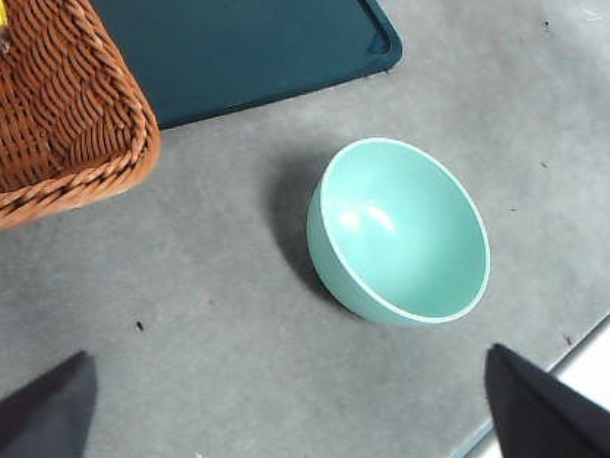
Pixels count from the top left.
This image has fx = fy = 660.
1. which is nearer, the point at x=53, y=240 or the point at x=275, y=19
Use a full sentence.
In the depth comparison of the point at x=53, y=240 and the point at x=275, y=19, the closer one is the point at x=53, y=240.
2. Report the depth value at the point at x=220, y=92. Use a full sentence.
Judging by eye, the point at x=220, y=92 is 44 cm from the camera.
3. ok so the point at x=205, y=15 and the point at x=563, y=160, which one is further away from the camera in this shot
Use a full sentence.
Comparing how far the point at x=205, y=15 and the point at x=563, y=160 are from the camera, the farther is the point at x=563, y=160.
